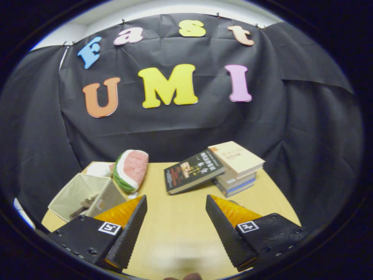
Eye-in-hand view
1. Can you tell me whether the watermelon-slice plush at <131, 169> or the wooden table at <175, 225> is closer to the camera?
The wooden table
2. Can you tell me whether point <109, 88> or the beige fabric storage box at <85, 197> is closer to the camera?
The beige fabric storage box at <85, 197>
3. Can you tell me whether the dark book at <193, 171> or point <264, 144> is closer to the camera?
The dark book at <193, 171>
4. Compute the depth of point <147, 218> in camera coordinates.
36.1 cm
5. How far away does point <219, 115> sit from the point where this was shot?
78.6 cm
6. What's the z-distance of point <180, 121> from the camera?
79.0 cm
